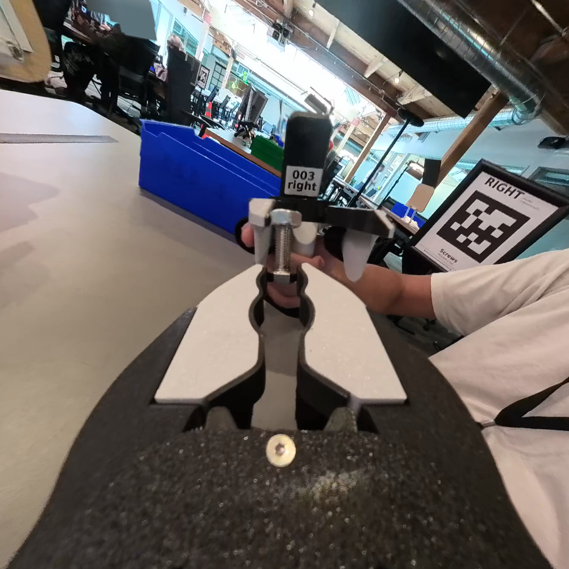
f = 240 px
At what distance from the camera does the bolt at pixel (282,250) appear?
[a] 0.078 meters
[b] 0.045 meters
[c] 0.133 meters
c
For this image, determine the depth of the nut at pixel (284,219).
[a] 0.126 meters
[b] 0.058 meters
a
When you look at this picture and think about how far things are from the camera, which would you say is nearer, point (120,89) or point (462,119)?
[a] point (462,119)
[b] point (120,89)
b
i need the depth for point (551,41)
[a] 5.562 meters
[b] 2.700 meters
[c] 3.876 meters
b
